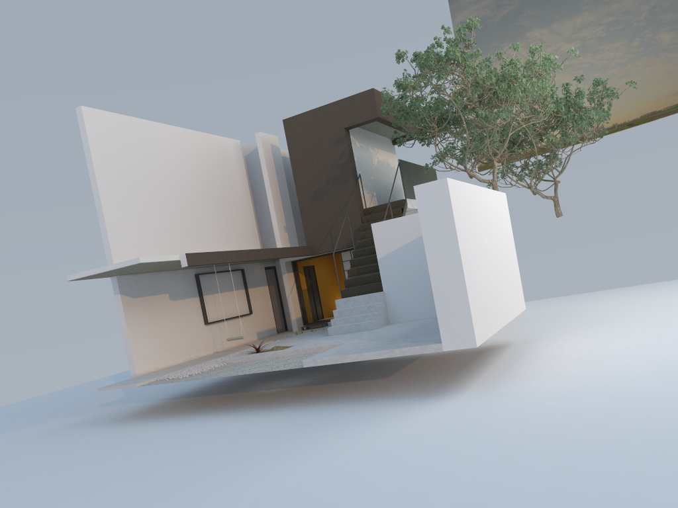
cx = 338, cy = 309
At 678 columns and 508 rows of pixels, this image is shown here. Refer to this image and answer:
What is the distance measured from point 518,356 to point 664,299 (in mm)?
6095

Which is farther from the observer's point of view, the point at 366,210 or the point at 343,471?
the point at 366,210

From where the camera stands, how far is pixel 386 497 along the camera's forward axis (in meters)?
4.99

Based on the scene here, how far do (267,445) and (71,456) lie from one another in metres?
3.60

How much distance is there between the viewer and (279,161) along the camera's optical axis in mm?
17368

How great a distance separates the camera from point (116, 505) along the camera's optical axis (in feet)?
20.2

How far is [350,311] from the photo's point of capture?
1293 cm

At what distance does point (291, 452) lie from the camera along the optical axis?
6909 millimetres

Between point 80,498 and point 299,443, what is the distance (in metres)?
2.58

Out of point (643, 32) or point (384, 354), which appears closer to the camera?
point (384, 354)

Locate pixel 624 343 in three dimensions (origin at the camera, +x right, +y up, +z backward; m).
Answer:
(4.72, -0.57, -9.66)

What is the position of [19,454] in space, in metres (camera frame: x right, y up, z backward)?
(-5.47, -2.48, -10.01)

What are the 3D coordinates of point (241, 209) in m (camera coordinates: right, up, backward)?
(-2.79, 2.86, -16.72)

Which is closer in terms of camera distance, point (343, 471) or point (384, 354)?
point (343, 471)

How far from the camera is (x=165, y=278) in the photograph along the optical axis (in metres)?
13.6

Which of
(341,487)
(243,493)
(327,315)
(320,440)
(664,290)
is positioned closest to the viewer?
(341,487)

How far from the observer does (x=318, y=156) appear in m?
15.6

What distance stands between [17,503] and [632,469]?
21.8 feet

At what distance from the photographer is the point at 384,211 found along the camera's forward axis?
14945 millimetres

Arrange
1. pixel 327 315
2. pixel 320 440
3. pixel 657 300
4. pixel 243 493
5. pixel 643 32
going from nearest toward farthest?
1. pixel 243 493
2. pixel 320 440
3. pixel 657 300
4. pixel 327 315
5. pixel 643 32

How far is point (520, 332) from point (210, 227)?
8.23 metres

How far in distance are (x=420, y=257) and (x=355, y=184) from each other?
3.77 m

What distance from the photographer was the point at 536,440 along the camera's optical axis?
18.8 ft
